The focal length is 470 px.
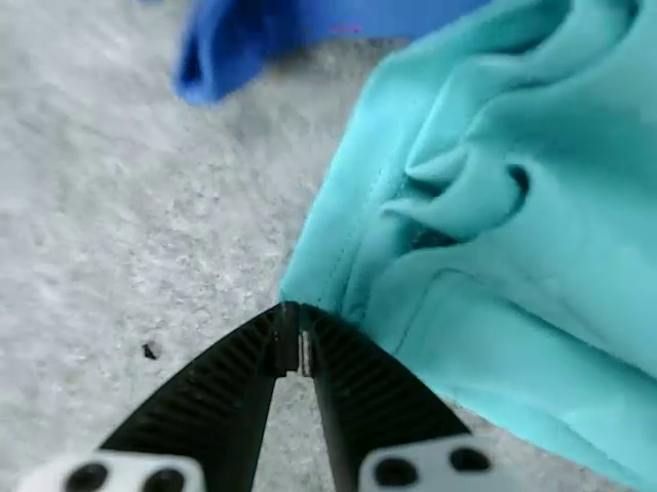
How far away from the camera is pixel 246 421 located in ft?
0.301

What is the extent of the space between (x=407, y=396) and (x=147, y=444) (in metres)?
0.049

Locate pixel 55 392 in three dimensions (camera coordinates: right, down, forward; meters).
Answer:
(-0.091, 0.053, 0.165)

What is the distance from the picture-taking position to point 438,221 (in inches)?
4.70

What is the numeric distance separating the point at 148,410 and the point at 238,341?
0.028 meters

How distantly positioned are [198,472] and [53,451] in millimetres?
135

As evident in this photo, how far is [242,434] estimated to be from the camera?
3.48 inches

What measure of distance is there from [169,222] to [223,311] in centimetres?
3.3

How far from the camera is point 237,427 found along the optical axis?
0.086m

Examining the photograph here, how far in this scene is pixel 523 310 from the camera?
0.125 metres

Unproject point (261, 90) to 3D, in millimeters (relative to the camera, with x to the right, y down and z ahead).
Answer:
(-15, -42, 129)

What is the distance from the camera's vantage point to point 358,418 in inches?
3.43

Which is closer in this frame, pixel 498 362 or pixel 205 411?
pixel 205 411

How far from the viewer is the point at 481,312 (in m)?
0.126

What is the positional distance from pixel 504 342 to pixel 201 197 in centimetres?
9.5

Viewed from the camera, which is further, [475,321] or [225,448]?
[475,321]

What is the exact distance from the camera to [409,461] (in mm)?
74

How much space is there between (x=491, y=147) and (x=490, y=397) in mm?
70

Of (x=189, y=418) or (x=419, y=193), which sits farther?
(x=419, y=193)

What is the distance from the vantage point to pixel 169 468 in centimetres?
7.3

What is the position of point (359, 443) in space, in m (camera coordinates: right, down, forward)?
(0.008, 0.035, 0.081)
